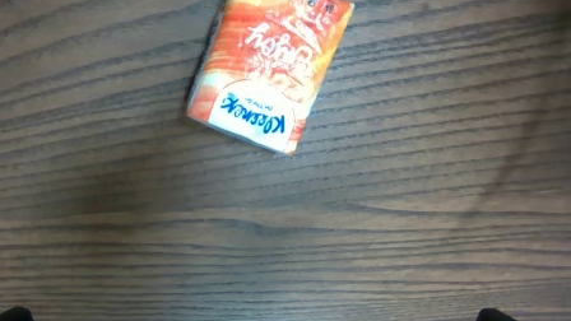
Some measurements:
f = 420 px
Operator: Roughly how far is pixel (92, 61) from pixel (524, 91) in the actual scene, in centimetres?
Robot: 22.8cm
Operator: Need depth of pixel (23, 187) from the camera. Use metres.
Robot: 0.200m
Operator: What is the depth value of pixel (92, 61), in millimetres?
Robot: 200mm
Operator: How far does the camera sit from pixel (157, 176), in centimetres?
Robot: 21.1cm
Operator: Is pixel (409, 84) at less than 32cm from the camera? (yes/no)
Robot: yes
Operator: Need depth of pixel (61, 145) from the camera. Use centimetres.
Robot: 20.1cm
